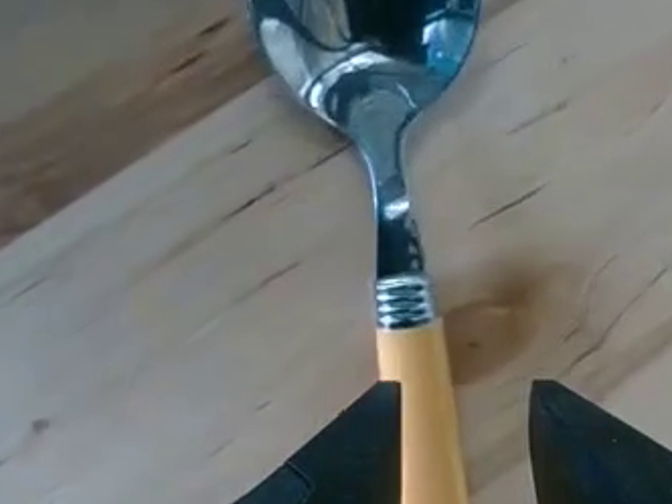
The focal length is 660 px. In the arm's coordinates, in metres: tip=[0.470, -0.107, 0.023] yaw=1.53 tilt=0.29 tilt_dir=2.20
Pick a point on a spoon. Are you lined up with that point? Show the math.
Spoon: at (407, 314)
Spot straight below the gripper: (439, 376)
Offset right in the image ≈ -0.007 m
Offset up in the image ≈ 0.013 m
Image right, in the arm's axes = (cos(yaw), sin(yaw)) = (cos(1.53), sin(1.53)) = (0.041, 0.999)
Image up, in the arm's axes = (-sin(yaw), cos(yaw)) = (-0.999, 0.041)
Move = offset right * image right + offset up * image up = -0.007 * (0.041, 0.999) + 0.013 * (-0.999, 0.041) = (-0.013, -0.006) m
Target = tip + move = (0.470, -0.107) + (-0.013, -0.006) = (0.457, -0.113) m
Length of the move = sqrt((-0.013)^2 + (-0.006)^2) = 0.014 m
Lined up (within 0.02 m)? 0.014 < 0.02, so yes
